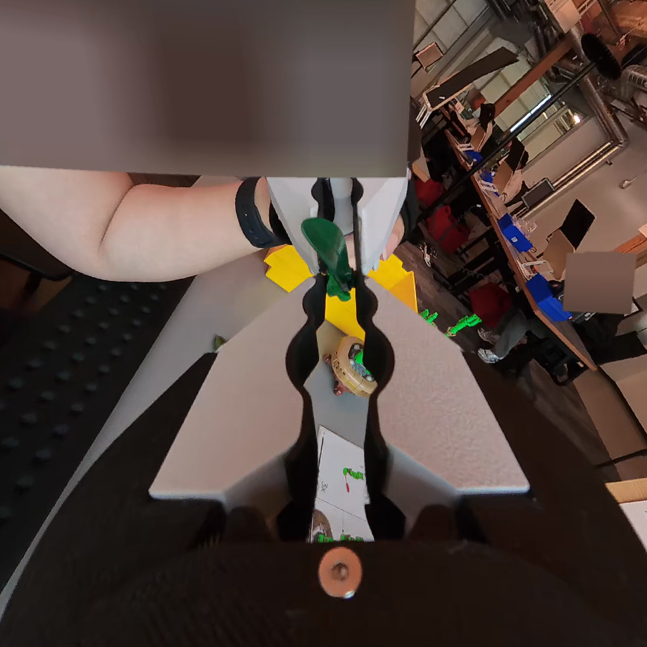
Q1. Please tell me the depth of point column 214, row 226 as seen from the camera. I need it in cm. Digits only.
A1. 35.8

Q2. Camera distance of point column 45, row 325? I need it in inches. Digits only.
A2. 14.4

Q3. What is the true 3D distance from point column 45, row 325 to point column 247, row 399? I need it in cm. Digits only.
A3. 37.0

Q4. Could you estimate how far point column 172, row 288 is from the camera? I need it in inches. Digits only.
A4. 18.8

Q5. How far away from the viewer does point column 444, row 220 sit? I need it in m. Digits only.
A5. 3.943

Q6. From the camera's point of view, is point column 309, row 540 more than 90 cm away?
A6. no

